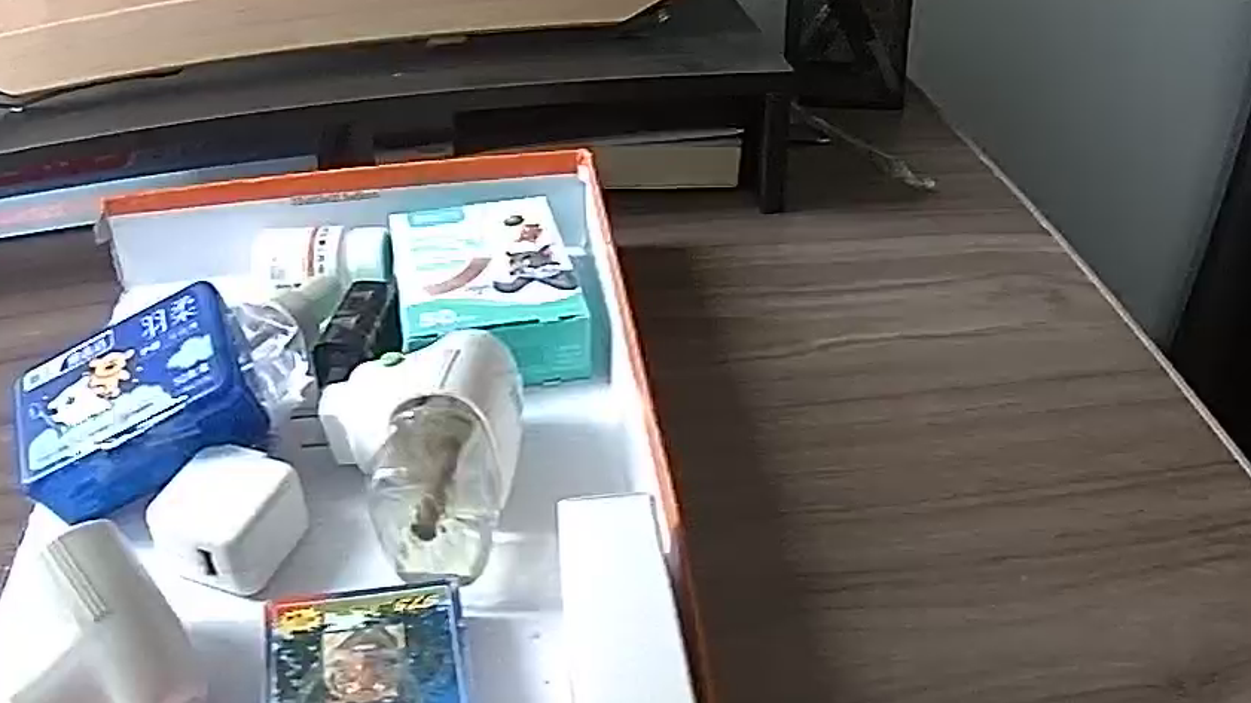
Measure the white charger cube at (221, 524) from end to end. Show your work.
Real size: about 4.8 cm
Opposite edges: (184, 574), (273, 458)
Size in pixels = sqrt((273 - 184)^2 + (574 - 458)^2) = 146 px
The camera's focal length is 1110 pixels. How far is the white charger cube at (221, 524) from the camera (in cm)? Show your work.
Distance = focal length * real size / size in pixels = 1110 * 4.8 / 146 = 36.5 cm
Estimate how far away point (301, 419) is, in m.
0.42
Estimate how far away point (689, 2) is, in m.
0.57
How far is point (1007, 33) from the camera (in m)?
0.70
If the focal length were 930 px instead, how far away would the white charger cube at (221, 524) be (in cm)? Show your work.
Distance = focal length * real size / size in pixels = 930 * 4.8 / 146 = 30.6 cm
